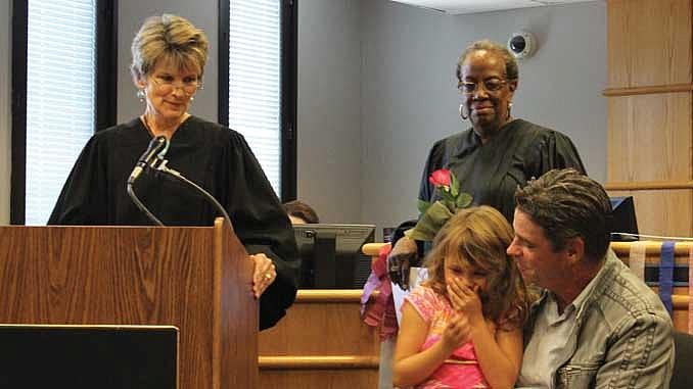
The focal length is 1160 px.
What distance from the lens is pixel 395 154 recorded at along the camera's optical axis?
9.12m

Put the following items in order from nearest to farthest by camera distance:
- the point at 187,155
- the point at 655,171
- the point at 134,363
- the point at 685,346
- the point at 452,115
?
the point at 134,363
the point at 685,346
the point at 187,155
the point at 655,171
the point at 452,115

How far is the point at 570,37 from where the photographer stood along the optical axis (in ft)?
26.8

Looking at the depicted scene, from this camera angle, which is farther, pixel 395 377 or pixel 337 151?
pixel 337 151

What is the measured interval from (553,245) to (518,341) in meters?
0.58

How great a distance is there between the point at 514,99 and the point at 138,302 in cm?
663

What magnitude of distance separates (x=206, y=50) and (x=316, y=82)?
6103mm

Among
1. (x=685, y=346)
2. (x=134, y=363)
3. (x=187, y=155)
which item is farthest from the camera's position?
(x=187, y=155)

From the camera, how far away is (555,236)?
2.34 meters

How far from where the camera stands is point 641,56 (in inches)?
285

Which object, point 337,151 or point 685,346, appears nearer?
point 685,346

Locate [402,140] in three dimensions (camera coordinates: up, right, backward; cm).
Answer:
(42, 44, -909)

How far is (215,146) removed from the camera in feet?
9.13

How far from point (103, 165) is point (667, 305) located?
1.73m

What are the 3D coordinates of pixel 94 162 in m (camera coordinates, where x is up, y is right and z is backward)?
(0.08, -0.61, -2.82)

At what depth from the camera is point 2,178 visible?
637cm

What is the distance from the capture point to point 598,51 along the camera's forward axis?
805 centimetres

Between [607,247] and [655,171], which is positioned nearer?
[607,247]

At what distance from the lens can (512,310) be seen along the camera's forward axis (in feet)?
9.57

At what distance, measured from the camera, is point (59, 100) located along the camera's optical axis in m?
6.74

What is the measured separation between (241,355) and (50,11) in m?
4.86

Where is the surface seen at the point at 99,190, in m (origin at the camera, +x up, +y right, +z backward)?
(0.01, -0.60, -2.81)

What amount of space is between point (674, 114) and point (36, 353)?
5.78 metres
